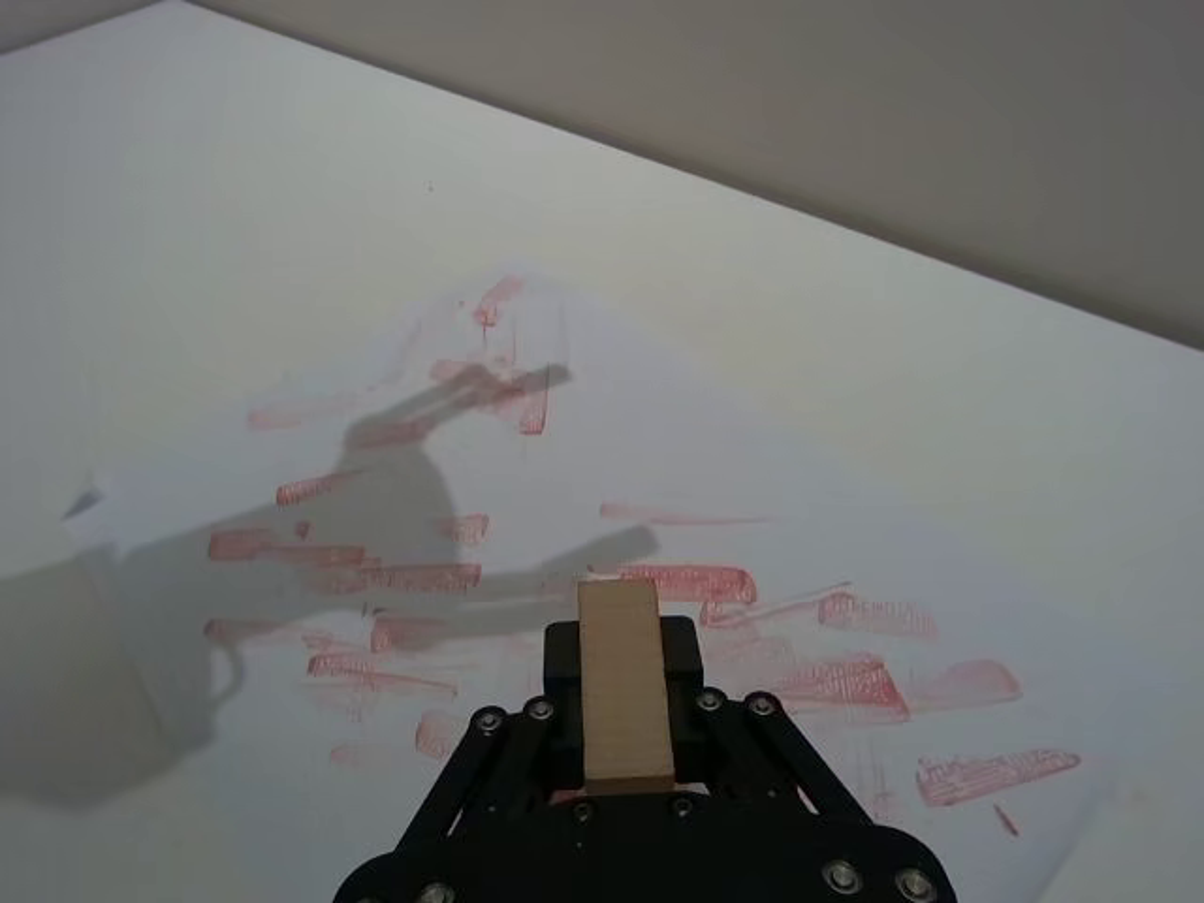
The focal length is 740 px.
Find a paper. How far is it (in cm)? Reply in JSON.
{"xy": [335, 572], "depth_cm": 24.0}
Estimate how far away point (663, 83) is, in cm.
37.3
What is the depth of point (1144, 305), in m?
0.294
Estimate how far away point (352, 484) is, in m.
0.264
